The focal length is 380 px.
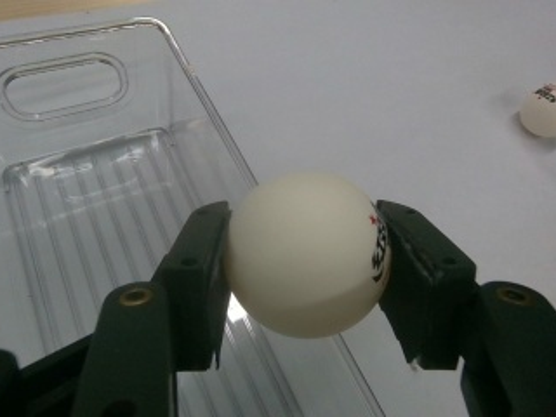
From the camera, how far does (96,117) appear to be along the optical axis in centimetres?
22.3

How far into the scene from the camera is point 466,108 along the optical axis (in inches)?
11.54

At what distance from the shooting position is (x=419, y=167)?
0.840 ft

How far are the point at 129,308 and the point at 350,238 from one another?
0.040 meters

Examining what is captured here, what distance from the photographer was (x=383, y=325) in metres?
0.200

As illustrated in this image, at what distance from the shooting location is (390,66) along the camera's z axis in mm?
298

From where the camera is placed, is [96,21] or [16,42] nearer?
[16,42]

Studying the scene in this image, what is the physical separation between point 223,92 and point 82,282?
147 mm

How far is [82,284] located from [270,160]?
12.5cm

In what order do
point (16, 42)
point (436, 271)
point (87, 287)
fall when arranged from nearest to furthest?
point (436, 271)
point (16, 42)
point (87, 287)

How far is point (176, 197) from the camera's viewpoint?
8.25 inches

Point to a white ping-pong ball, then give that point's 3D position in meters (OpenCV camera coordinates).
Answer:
(308, 254), at (0.005, 0.008, 0.067)

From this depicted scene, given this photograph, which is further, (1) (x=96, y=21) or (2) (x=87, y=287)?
(1) (x=96, y=21)

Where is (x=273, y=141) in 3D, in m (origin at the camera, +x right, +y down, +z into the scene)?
(-0.003, -0.043, 0.242)

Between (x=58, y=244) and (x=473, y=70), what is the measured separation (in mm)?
331

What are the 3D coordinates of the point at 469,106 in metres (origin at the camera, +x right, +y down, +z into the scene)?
(0.148, -0.079, 0.295)

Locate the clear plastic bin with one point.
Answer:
(61, 200)

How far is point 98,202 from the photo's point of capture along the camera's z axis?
19.9 centimetres

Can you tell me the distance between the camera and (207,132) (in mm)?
235
